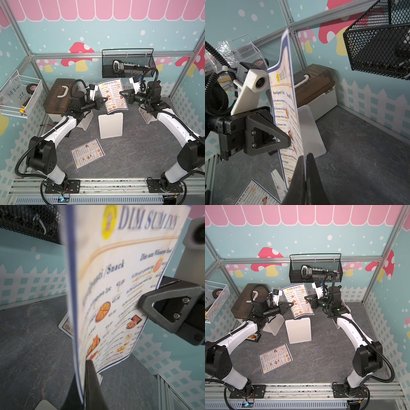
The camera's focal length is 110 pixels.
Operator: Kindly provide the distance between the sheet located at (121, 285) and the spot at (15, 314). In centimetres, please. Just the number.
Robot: 46.3
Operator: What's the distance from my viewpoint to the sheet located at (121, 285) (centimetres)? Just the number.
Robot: 9.4
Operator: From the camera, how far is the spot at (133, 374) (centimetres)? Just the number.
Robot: 61.8
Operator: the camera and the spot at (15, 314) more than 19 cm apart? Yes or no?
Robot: Yes
